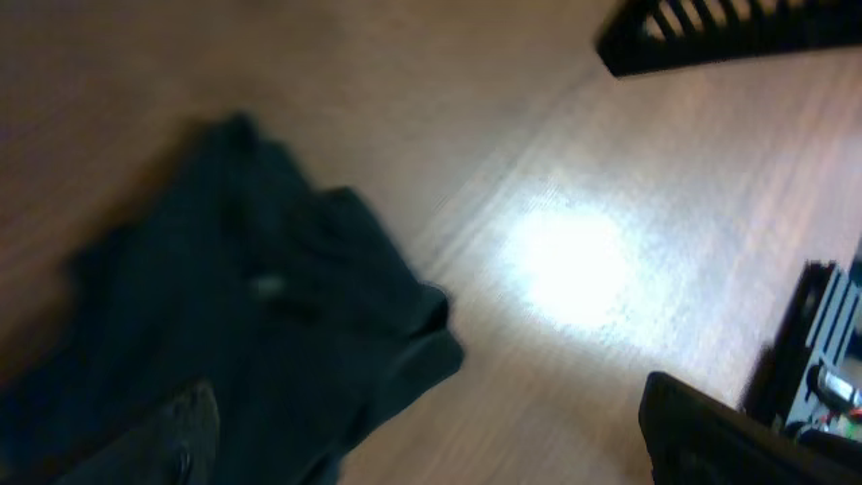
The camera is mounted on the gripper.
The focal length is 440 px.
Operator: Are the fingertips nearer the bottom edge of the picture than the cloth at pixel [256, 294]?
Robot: Yes.
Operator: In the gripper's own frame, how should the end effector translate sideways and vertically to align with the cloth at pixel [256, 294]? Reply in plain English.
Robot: It's 92 mm left and 54 mm down in the gripper's frame.
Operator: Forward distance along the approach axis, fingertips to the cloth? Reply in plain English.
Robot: I'd say 124 mm.
